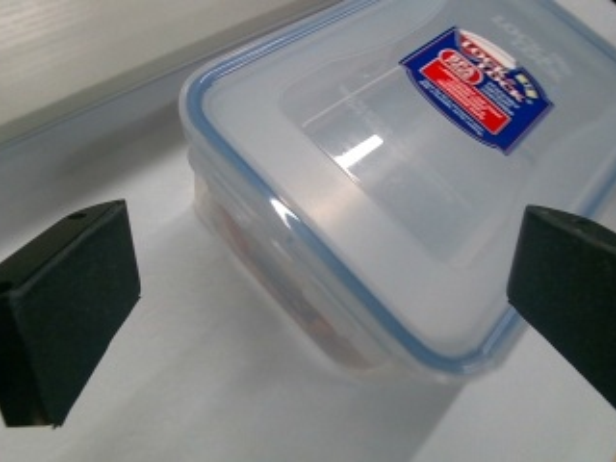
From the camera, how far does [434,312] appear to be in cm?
11.5

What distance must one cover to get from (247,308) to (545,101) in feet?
0.473

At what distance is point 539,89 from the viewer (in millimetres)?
167

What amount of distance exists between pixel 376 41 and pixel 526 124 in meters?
0.063

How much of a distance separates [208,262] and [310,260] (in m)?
0.075

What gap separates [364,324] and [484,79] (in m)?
0.109

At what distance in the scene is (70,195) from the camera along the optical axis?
0.567ft

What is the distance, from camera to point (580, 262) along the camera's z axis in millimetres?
78

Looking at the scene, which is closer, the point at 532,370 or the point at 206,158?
the point at 206,158

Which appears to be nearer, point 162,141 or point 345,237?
point 345,237

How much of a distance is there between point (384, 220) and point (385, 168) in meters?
0.018

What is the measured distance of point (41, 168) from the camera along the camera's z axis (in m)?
0.175

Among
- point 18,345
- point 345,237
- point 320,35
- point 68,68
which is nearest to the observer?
point 18,345

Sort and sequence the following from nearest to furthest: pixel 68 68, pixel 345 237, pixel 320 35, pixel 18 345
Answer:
pixel 18 345, pixel 345 237, pixel 320 35, pixel 68 68

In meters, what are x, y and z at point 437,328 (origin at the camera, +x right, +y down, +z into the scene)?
(0.035, 0.026, 0.113)

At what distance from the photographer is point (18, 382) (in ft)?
0.206

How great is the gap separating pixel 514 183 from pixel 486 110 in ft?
0.099

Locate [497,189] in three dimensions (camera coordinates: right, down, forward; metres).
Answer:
(0.062, -0.014, 0.138)

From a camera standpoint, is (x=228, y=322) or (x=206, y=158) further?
(x=228, y=322)

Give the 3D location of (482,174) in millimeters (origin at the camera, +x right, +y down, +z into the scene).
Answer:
(57, -19, 139)

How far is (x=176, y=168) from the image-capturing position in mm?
192

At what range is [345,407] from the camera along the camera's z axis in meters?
0.164

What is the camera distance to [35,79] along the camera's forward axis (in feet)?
0.578
